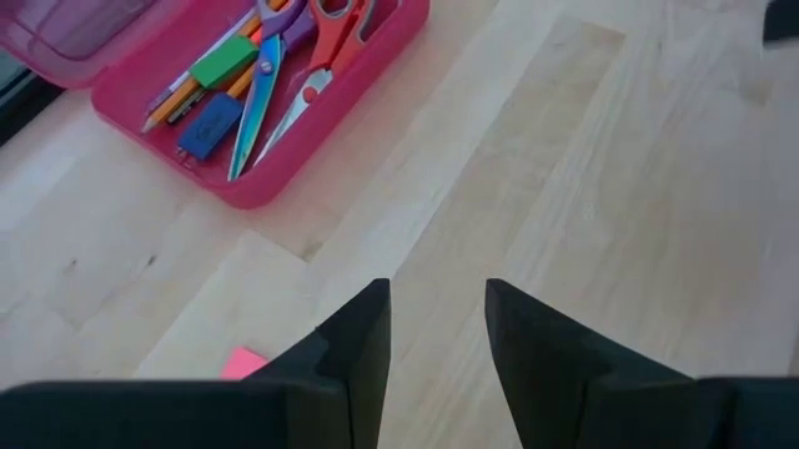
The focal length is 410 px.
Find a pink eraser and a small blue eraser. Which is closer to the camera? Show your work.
Pink eraser: at (245, 362), depth ≈ 20.9 cm
Small blue eraser: at (209, 129), depth ≈ 26.6 cm
Compare the depths: 20.9 < 26.6
Answer: pink eraser
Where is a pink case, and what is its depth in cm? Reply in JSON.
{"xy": [117, 45], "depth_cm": 27.4}
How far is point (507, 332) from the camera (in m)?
0.088
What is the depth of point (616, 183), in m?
0.236
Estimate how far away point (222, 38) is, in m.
0.297
